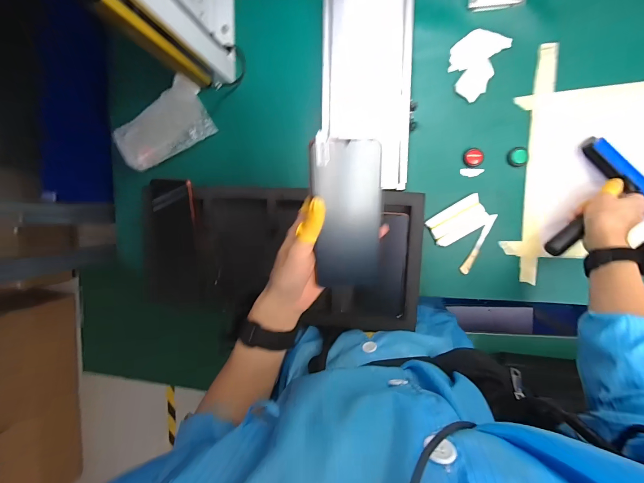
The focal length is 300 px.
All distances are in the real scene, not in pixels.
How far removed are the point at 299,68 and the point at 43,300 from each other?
140.1cm

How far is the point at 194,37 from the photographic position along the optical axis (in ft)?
1.503

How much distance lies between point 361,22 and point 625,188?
0.451 m

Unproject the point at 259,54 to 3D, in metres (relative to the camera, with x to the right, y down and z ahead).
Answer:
(-0.115, -0.344, 0.552)

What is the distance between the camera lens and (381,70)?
0.455 meters

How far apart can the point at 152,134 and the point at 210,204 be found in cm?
20.0

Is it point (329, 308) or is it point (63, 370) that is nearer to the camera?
point (329, 308)

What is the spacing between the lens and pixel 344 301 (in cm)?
49.9

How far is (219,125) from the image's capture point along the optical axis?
1.882 feet

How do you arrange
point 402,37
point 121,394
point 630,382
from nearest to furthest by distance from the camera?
point 630,382
point 402,37
point 121,394

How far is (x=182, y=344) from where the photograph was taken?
0.837 meters

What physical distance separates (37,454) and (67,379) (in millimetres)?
305

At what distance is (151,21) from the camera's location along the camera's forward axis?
33.7 centimetres

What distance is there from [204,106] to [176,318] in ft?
1.832

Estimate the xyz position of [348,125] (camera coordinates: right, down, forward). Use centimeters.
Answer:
(4.2, -18.2, 46.8)

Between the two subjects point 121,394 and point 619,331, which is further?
point 121,394

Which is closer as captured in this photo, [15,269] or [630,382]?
[630,382]

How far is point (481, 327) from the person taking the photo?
1075 millimetres

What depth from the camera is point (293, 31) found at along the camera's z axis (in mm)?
546

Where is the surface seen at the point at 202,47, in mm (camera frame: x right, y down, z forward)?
(-190, -309, 477)

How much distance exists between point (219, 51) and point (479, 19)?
43.2 cm

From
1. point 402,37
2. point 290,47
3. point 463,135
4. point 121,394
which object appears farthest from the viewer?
point 121,394

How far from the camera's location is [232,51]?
0.551m
